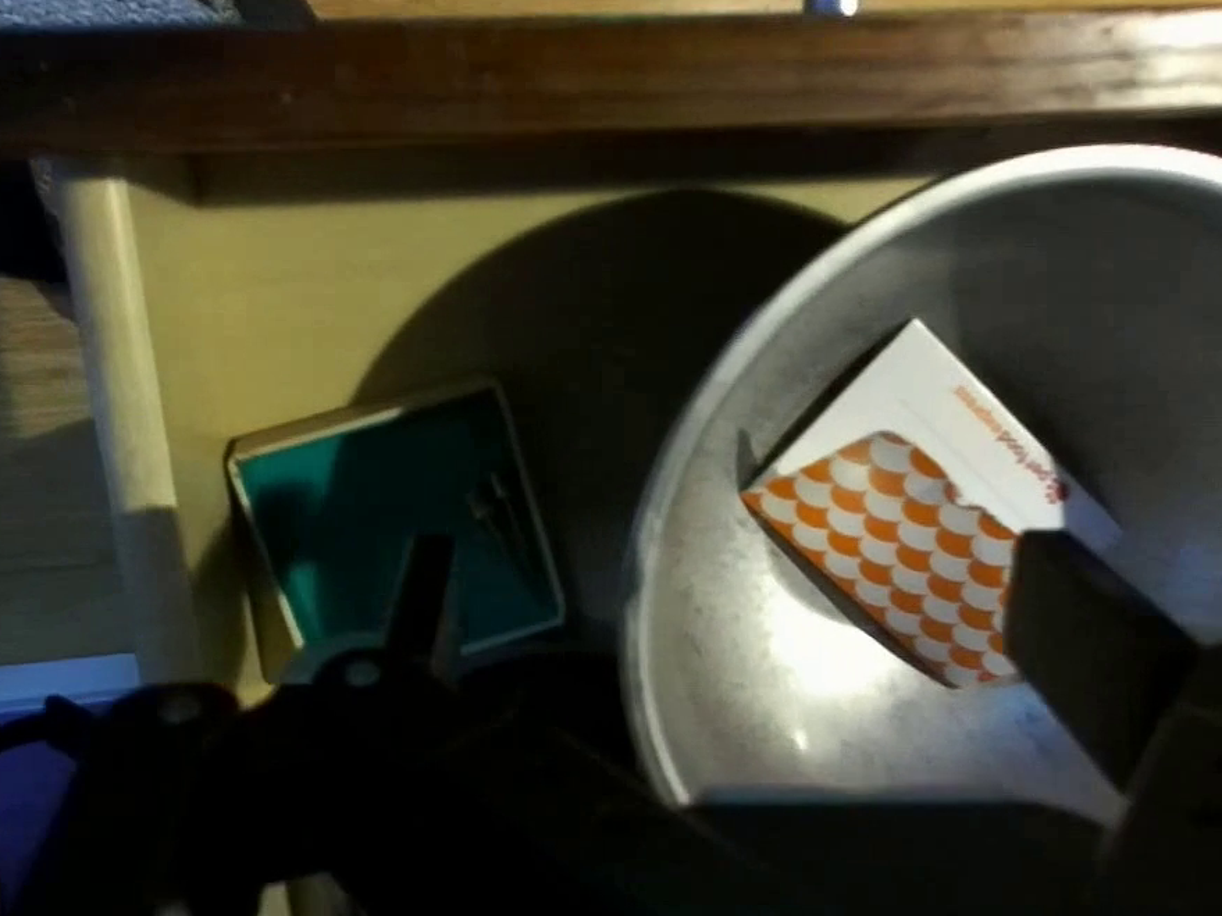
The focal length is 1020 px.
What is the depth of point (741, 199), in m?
0.264
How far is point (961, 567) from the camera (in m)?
0.278
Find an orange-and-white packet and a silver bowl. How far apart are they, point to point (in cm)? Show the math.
Orange-and-white packet: pixel (915, 478), depth ~ 27.9 cm
Silver bowl: pixel (1155, 298), depth ~ 25.3 cm
Difference in the image plane ~ 6.8 cm
Depth difference = 27.9 - 25.3 = 2.6 cm
Straight-line distance = sqrt(difference in the image plane**2 + depth difference**2) = sqrt(6.8**2 + 2.6**2) = 7.3 cm
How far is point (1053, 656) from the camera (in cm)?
14.6
